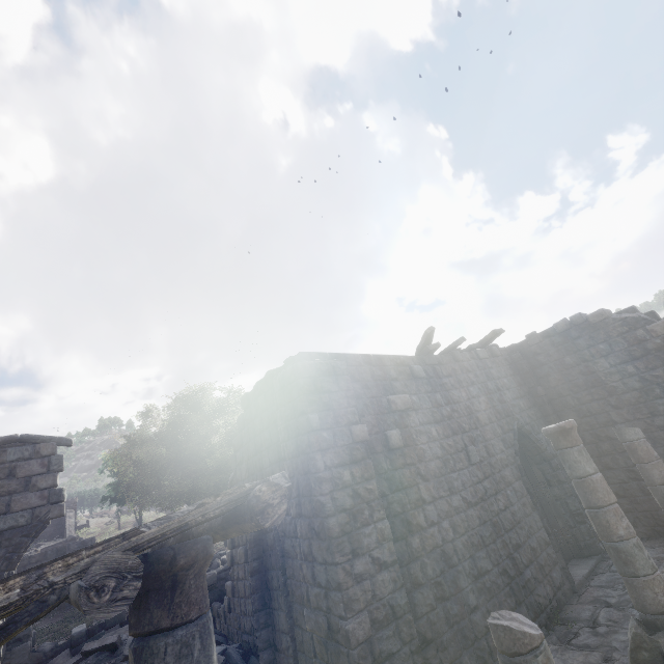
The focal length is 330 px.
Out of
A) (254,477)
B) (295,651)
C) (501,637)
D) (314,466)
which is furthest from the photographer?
(254,477)

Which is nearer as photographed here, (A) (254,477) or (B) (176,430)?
(A) (254,477)

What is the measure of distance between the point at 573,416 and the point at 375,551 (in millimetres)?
9620

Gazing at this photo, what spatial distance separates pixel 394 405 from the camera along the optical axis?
26.8 ft

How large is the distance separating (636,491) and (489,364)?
550cm

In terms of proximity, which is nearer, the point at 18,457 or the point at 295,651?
the point at 295,651

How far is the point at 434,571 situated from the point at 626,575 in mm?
3142

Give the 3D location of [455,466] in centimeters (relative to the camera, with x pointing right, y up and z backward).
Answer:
(316, -343, -847)

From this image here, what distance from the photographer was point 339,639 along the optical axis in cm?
525

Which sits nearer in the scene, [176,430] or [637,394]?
[637,394]

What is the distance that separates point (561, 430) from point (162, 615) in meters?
6.77

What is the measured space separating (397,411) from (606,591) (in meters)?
6.67

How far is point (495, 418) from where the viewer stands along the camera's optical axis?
34.3 feet

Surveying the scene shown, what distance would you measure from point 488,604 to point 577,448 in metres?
3.87

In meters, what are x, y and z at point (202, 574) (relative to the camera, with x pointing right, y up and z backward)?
(-0.91, -1.71, -2.34)

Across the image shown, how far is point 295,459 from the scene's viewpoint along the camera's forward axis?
261 inches

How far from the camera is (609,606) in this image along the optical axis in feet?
24.7

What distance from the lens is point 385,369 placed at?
8.78 meters

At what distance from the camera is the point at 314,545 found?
591 centimetres

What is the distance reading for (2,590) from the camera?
5.24ft

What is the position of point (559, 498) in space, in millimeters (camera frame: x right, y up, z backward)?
(7176, -5247, -10461)

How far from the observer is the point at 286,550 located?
7.52 m

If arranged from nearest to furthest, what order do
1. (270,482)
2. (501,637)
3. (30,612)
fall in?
(270,482) < (30,612) < (501,637)
